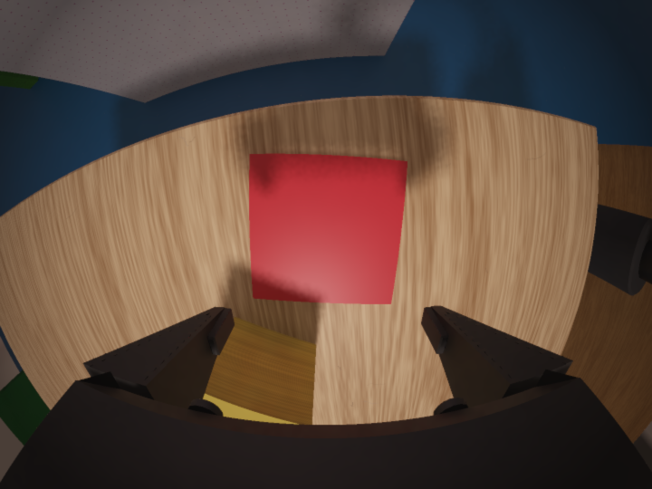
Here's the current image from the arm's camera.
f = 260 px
The block at pixel <263, 376> sits 11.7 cm from the camera.
The tile at pixel <325, 227> sits 13.5 cm from the camera.
The vector from the tile at pixel <325, 227> to the point at <200, 45> has a length of 69.8 cm.
A string stretched from the block at pixel <263, 376> to the point at <317, 282> would measure 5.9 cm.
Relative to the camera, the point at <200, 45> is deeper than the point at <284, 275> by 33.9 cm.
The point at <482, 283> is at a depth of 14.7 cm.
The camera sees the point at <232, 270> at a depth of 14.4 cm.
The distance from the camera to the point at <322, 197> is 13.0 cm.
